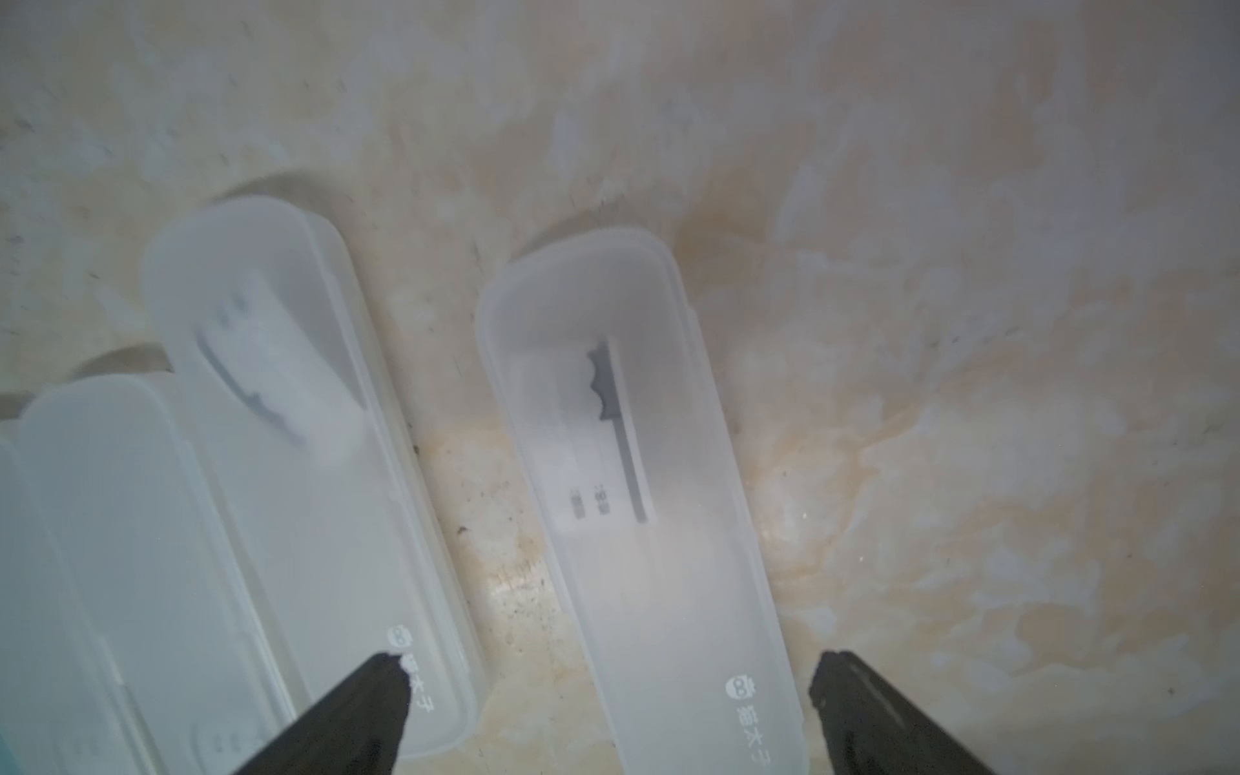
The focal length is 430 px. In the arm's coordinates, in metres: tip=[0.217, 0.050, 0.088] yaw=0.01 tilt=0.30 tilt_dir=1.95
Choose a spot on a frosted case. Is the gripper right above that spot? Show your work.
Frosted case: at (591, 348)
Going straight down, the gripper lands at: (638, 506)
Error right in the picture: about -0.018 m
Error up in the picture: about 0.057 m
Picture right, in the arm's axes = (cos(yaw), sin(yaw)) = (cos(0.01), sin(0.01)) = (1.000, 0.010)
Picture up, in the arm's axes = (-sin(yaw), cos(yaw)) = (-0.010, 1.000)
Move = error right * picture right + error up * picture up = -0.018 * (1.000, 0.010) + 0.057 * (-0.010, 1.000) = (-0.019, 0.057) m
Target = tip + move = (0.217, 0.050) + (-0.019, 0.057) = (0.198, 0.107) m
Length of the move = sqrt((-0.019)^2 + 0.057^2) = 0.060 m
Lined up (within 0.02 m)? 0.060 >= 0.02, so no
